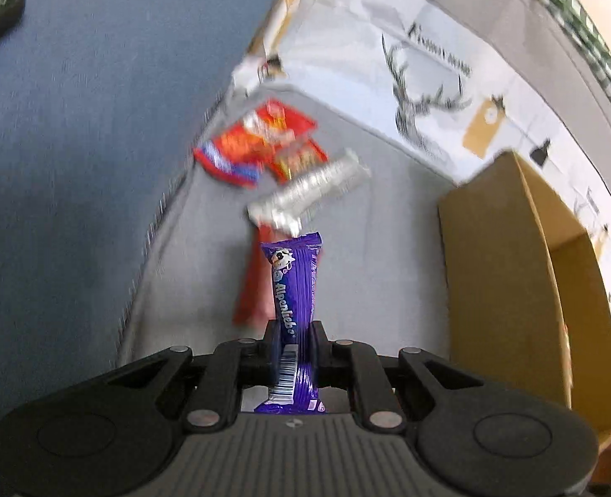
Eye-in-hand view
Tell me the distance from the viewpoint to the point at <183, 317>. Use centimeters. 19 cm
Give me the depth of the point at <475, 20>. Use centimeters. 36 cm
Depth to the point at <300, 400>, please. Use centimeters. 13 cm
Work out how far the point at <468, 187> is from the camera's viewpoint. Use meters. 0.34 m
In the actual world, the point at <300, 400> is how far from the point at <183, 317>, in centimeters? 10 cm
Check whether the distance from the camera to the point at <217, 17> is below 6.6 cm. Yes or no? no
